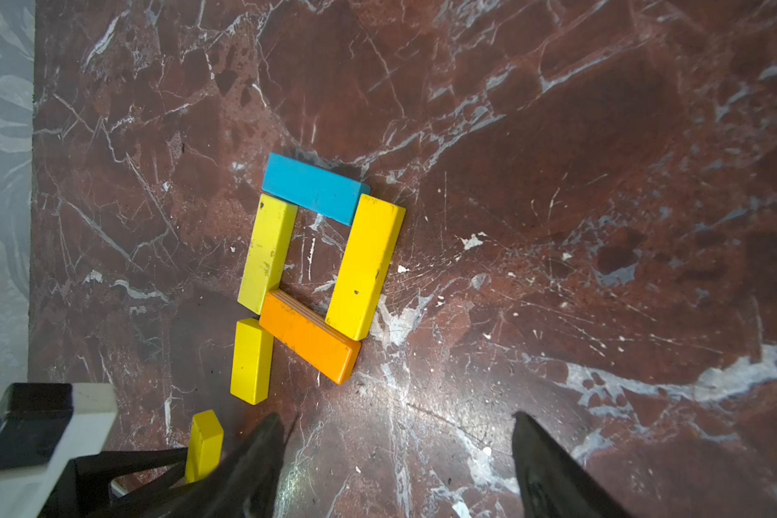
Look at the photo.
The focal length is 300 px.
the side yellow block at [207, 433] L/R of the jaws = Left
EE-frame vertical error the side yellow block at [207, 433] = Down by 14 cm
gripper-frame in-plane TCP move to the blue block at [304, 184] = Left by 7 cm; up by 3 cm
the orange block at [295, 325] left-right relation to gripper = Left
